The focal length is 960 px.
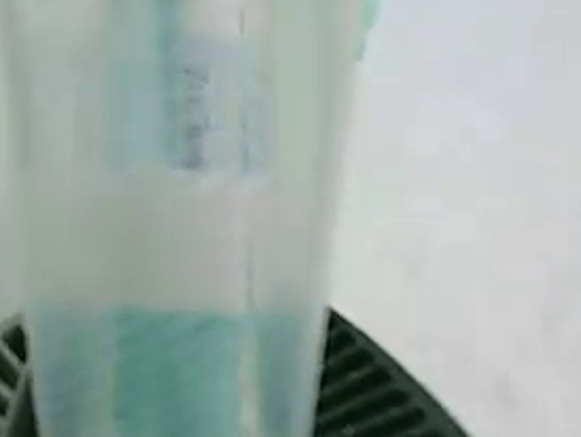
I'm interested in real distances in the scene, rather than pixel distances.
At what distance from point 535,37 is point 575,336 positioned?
0.111 meters

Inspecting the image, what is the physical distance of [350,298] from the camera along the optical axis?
258mm

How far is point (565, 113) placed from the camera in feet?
0.986

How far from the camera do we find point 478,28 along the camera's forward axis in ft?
1.069

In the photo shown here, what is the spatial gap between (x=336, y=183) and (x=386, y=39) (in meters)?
0.067

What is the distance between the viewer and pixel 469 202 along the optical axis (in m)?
0.280

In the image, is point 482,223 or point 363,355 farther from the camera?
point 482,223

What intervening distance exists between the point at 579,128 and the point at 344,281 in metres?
0.089

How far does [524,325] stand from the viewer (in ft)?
0.836

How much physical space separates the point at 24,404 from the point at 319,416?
34 millimetres

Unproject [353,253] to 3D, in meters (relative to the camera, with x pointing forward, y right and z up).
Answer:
(0.268, 0.017, -0.009)

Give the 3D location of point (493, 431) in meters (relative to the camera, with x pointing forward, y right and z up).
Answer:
(0.237, 0.046, -0.049)

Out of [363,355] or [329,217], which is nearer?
[363,355]

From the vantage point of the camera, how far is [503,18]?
329 mm

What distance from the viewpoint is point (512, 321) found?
25.6 cm

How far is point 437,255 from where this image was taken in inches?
10.57

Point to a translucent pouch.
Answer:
(181, 43)
